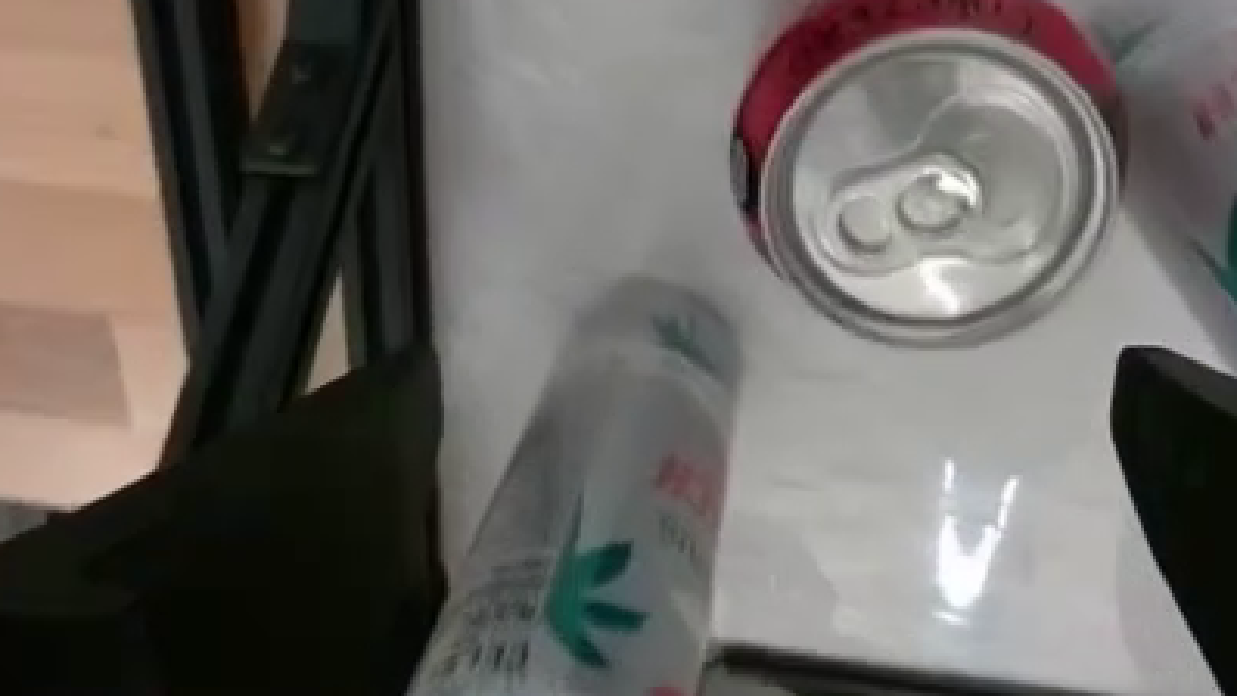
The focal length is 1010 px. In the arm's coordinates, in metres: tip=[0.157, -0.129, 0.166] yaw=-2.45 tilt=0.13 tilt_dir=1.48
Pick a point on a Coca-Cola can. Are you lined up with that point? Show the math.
Coca-Cola can: at (927, 110)
Where the gripper would land: (773, 202)
Offset right in the image ≈ 0.021 m
Offset up in the image ≈ 0.015 m
Image right, in the arm's axes = (cos(yaw), sin(yaw)) = (cos(-2.45), sin(-2.45)) = (-0.770, -0.638)
Image up, in the arm's axes = (-sin(yaw), cos(yaw)) = (0.638, -0.770)
Move = offset right × image right + offset up × image up = 0.021 × (-0.770, -0.638) + 0.015 × (0.638, -0.770) = (-0.007, -0.025) m
Target = tip + move = (0.157, -0.129) + (-0.007, -0.025) = (0.150, -0.154) m
Distance to move = √((-0.007)² + (-0.025)²) = 0.026 m
Lined up (within 0.02 m)? 0.026 ≥ 0.02, so no
